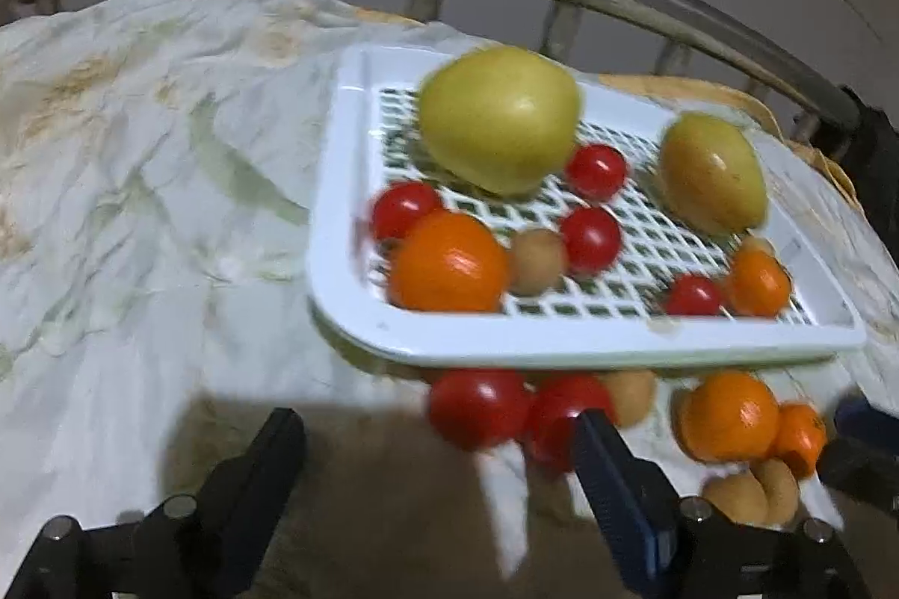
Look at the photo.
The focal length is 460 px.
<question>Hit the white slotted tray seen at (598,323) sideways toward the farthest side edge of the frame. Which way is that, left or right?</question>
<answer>Left</answer>
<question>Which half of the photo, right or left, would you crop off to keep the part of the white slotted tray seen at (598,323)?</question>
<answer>Left</answer>
